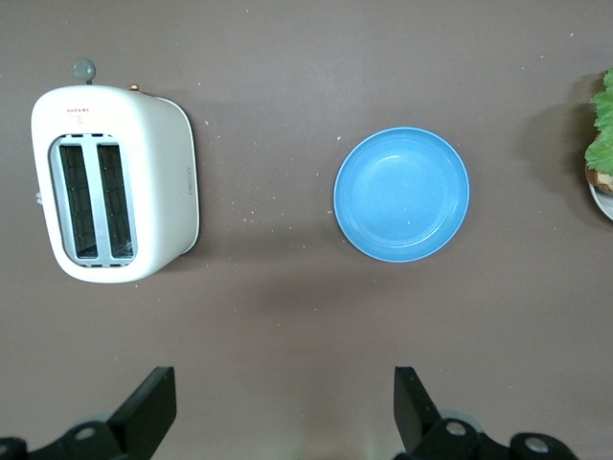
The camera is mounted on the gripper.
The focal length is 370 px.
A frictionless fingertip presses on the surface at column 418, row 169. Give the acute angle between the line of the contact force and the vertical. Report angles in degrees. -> 3°
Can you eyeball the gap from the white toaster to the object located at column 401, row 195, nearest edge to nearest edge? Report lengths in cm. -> 20.1 cm
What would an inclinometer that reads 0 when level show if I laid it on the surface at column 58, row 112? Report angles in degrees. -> 10°
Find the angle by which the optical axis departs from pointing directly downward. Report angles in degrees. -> 12°
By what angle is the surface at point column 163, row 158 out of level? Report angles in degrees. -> 87°
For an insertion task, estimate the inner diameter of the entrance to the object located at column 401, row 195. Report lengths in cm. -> 18.6 cm
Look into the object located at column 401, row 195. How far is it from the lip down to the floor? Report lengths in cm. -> 1.3 cm
